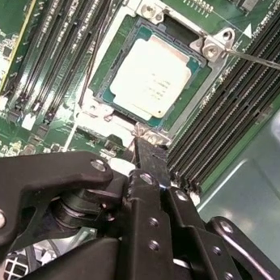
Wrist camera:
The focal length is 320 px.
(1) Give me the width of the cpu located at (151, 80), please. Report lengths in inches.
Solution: 1.7 in
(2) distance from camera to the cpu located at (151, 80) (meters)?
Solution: 0.206 m
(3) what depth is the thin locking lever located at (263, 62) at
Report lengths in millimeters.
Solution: 160 mm
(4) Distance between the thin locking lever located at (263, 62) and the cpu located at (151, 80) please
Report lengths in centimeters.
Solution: 6.9 cm
